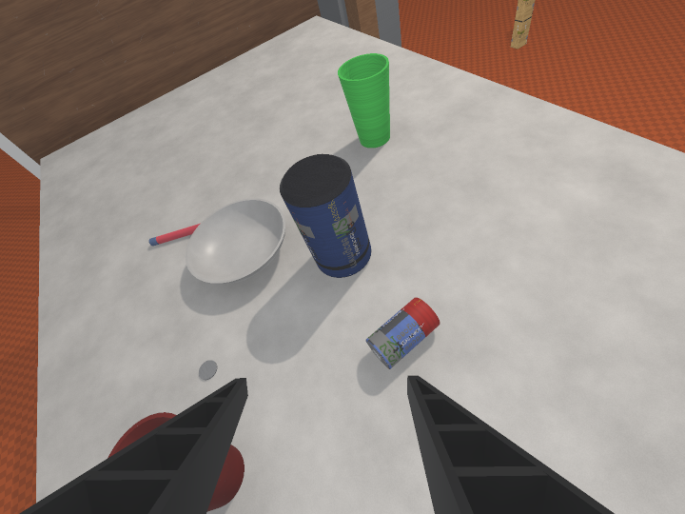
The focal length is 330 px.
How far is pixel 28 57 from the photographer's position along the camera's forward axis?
24.53 inches

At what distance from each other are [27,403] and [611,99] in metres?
3.279

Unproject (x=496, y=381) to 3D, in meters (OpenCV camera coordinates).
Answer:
(0.128, 0.103, 0.274)

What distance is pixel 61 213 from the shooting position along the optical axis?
577mm

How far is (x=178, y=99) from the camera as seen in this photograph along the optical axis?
0.742 meters

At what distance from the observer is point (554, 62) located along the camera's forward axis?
2084 millimetres

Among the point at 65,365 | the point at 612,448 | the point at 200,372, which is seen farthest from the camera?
the point at 65,365

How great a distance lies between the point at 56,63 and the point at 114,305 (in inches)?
22.24

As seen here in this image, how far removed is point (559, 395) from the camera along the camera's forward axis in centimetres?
25.9

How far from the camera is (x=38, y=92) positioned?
2.166ft

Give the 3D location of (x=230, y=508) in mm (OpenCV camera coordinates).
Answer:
(-90, 202, 265)

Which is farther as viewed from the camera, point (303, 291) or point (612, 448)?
point (303, 291)

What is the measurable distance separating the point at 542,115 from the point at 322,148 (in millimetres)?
309

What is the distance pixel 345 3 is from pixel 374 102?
166.6 centimetres

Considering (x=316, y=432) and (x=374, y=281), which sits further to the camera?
(x=374, y=281)

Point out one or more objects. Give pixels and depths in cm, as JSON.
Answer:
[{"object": "battery", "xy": [402, 332], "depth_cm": 28.3}, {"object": "marker", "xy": [173, 235], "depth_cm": 46.0}, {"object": "cup", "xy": [368, 97], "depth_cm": 41.6}, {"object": "bowl", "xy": [236, 242], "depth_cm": 43.2}, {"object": "can", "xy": [327, 213], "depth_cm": 28.2}, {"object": "coin", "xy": [207, 369], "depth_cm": 33.8}]

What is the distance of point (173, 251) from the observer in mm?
455

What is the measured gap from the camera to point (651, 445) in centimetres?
23.0
